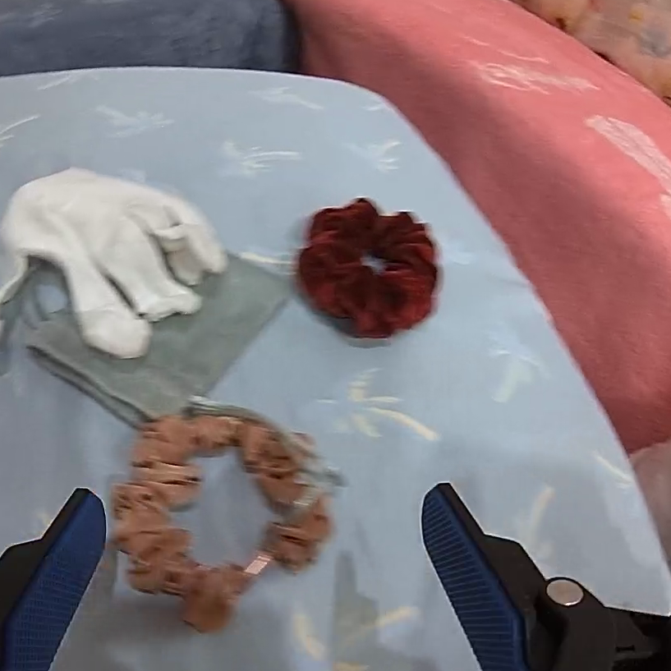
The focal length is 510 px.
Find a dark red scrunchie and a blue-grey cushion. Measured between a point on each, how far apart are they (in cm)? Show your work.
Dark red scrunchie: pixel (369, 277), depth ≈ 21.3 cm
Blue-grey cushion: pixel (25, 26), depth ≈ 40.2 cm
Offset across the image ≈ 43.1 cm
Depth offset = 40.2 - 21.3 = 18.9 cm
Distance = sqrt(offset across the image^2 + depth offset^2) = sqrt(43.1^2 + 18.9^2) = 47.1 cm
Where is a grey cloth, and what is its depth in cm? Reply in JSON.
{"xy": [189, 338], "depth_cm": 20.4}
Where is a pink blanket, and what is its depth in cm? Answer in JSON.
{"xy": [624, 215], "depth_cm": 32.6}
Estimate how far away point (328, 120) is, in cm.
33.7
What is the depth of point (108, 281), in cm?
19.4
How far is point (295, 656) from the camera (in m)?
0.15
